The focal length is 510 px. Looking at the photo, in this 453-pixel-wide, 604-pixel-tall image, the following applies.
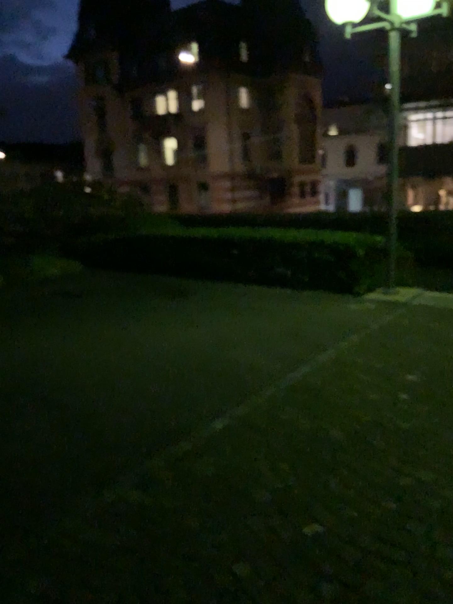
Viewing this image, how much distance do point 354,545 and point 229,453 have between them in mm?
932

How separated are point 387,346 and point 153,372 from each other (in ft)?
6.84

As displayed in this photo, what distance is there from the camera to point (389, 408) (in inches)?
133

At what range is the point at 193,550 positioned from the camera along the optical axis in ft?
7.03

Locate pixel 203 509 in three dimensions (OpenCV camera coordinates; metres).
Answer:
(-0.11, 1.01, 2.41)

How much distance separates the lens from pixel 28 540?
7.34 feet

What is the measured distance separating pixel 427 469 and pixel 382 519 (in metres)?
0.50

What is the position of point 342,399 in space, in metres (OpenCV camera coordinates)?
(0.81, 0.72, 3.55)

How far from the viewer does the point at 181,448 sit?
9.73 ft

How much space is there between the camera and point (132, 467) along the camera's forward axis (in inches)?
110

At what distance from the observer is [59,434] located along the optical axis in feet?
10.5

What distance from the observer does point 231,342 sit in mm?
4934

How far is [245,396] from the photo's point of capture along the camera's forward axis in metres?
3.66

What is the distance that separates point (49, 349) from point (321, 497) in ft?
10.9

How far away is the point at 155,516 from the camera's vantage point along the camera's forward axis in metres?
2.37

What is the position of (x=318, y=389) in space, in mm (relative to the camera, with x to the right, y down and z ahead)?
(676, 683, 3723)

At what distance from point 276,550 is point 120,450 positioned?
3.90 feet
